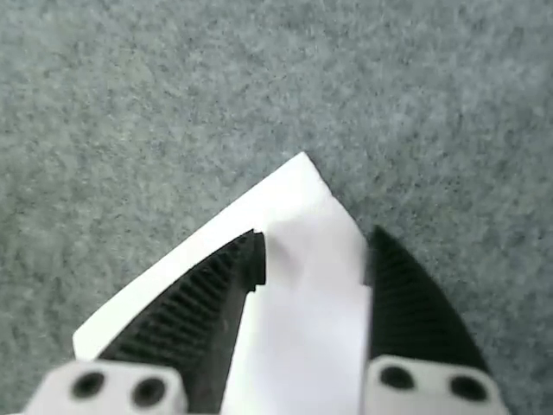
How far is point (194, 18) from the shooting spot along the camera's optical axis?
128mm

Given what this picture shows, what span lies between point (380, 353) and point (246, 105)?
3.34 inches

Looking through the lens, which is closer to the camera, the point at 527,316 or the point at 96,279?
the point at 527,316

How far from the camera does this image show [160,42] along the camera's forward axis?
0.431 feet

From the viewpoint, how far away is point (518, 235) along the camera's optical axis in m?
0.119

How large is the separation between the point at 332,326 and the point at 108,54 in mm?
120

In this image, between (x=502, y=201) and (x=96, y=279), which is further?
(x=96, y=279)

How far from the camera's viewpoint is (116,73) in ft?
0.444

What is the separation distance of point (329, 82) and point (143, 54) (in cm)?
6.3

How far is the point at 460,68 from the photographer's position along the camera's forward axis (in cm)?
11.6

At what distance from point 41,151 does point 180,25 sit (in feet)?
0.225

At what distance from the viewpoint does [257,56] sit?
0.126 meters

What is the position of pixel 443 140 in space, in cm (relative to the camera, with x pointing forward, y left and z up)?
(11.9, -5.2, 1.9)

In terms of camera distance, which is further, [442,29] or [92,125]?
[92,125]

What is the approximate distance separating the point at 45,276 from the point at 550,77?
0.598ft

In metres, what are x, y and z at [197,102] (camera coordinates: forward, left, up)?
(0.132, 0.025, 0.033)

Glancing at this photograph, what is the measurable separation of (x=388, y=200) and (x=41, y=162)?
0.124 meters

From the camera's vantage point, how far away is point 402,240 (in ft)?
0.413

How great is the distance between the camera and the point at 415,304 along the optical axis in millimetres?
96

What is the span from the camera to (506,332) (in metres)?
0.124

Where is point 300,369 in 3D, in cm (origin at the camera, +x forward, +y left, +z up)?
(13.8, -1.0, -5.9)
